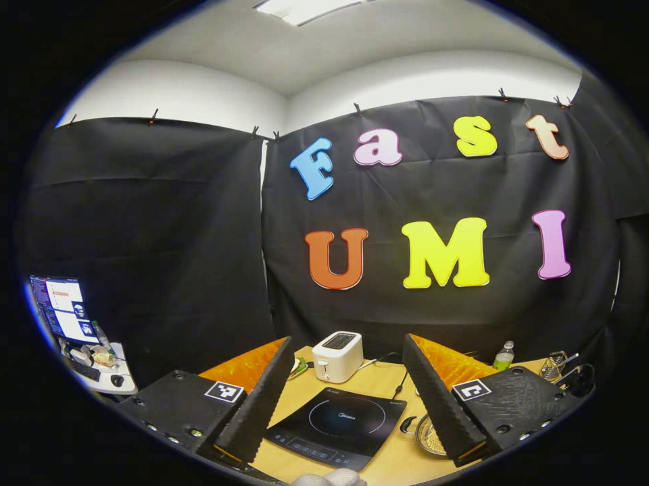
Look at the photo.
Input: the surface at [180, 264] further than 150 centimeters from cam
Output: no
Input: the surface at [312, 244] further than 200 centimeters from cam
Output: no
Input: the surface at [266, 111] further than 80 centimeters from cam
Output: yes
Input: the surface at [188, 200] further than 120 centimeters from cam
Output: no
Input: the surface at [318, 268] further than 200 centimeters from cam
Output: no
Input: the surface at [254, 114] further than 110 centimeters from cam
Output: yes
